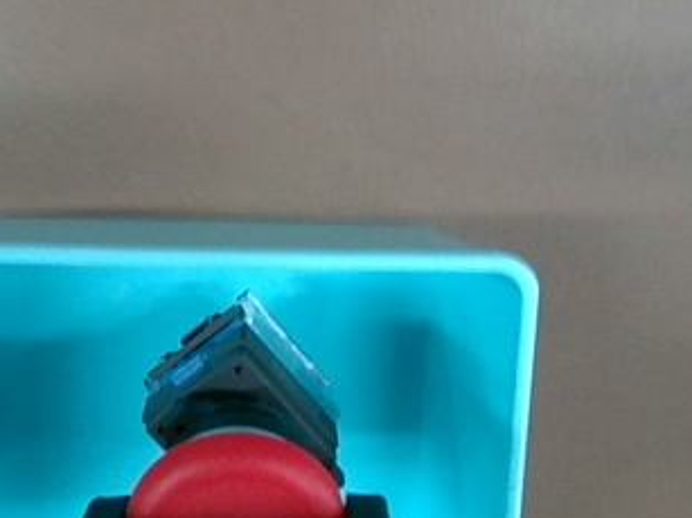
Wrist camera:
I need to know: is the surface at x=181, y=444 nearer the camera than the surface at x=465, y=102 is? Yep.
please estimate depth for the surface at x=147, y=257 16.5 cm.
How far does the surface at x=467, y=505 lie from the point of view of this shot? 21.3 cm.
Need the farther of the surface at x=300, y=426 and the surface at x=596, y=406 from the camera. The surface at x=596, y=406.
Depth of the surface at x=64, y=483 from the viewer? 24.6 cm.
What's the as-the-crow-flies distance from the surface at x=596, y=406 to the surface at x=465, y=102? 9.5 cm.
